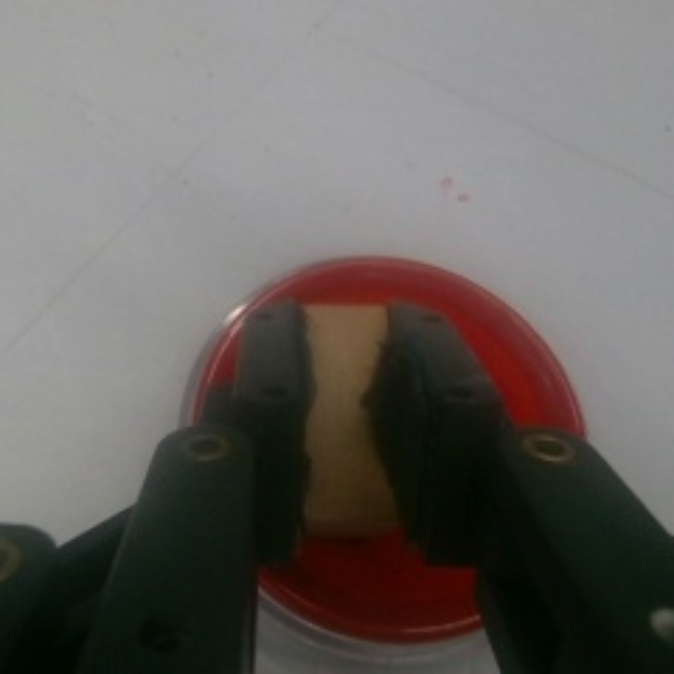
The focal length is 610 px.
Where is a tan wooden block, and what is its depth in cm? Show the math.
Pixel: (344, 422)
Edges: (346, 306), (354, 536)
Span in pixels = √((354 − 346)² + (536 − 306)²) = 230 px
Real span ≈ 3.5 cm
Depth = focal length × real span ÷ span in pixels = 610 × 3.5 ÷ 230 = 9.3 cm
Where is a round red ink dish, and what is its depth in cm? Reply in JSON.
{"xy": [523, 372], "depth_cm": 12.2}
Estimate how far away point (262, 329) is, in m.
0.092
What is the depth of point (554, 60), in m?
0.186
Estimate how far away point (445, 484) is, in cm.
7.6
